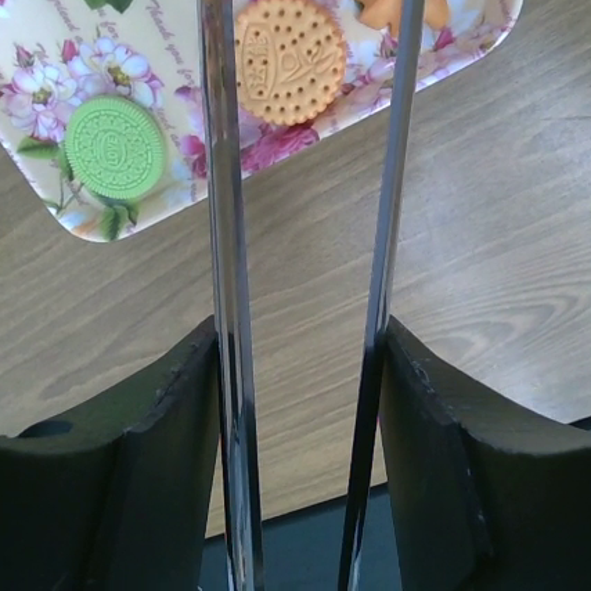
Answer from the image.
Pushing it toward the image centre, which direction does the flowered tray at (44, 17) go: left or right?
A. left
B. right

B

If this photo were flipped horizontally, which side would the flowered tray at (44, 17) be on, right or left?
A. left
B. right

B

